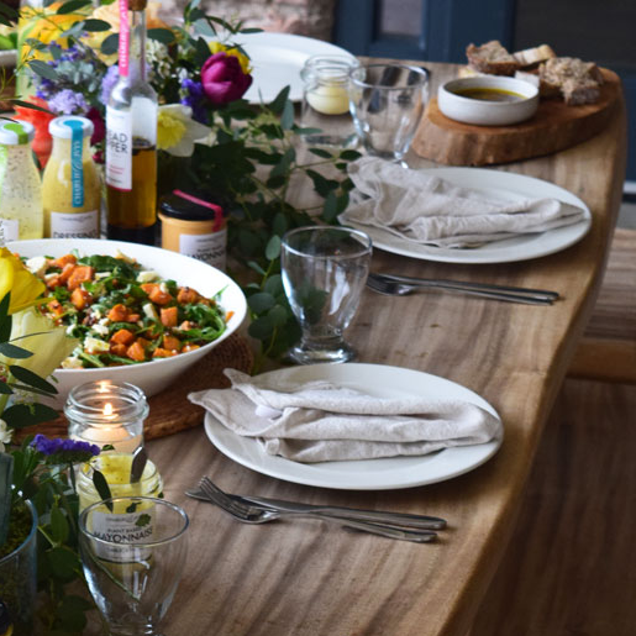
Prompt: What's the range from the camera to the white salad bowl near (167, 271) (meters)? Answer in JSON.
Response: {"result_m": 2.32}

Prompt: What's the length of the vector from the silver fork near (272, 514) to the white salad bowl near (167, 271) (meters)? Answer in JSON.
Response: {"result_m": 0.45}

Prompt: Please, the length of the silver fork near (272, 514) (meters)? Answer in JSON.
Response: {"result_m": 0.21}

Prompt: How far away does the silver fork near (272, 514) sit from the point where this was shot (meters)? Answer in JSON.
Response: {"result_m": 1.96}

